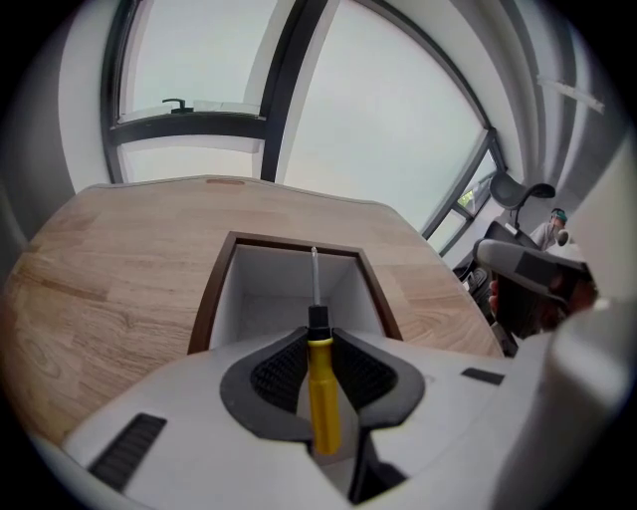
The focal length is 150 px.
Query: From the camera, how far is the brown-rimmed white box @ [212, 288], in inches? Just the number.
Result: 3.1
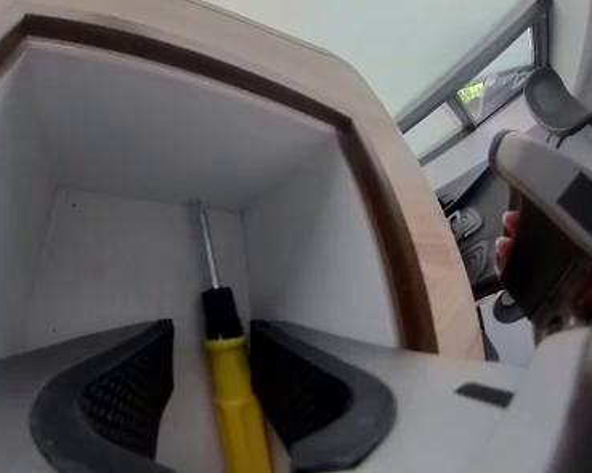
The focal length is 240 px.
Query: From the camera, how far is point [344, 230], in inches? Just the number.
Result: 3.6
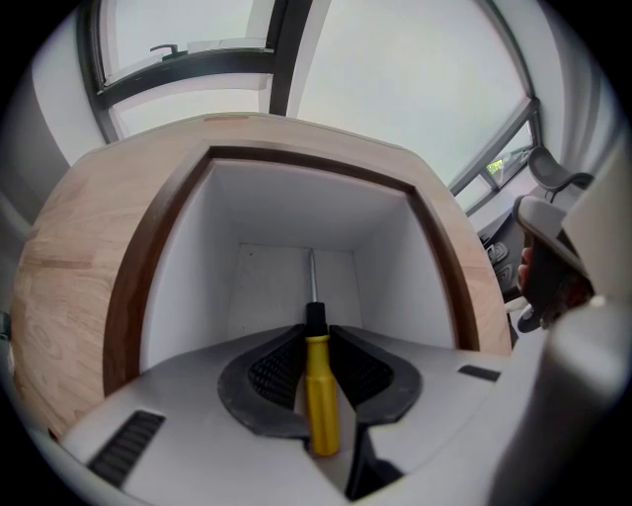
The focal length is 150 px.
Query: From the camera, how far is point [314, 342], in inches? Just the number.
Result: 3.6
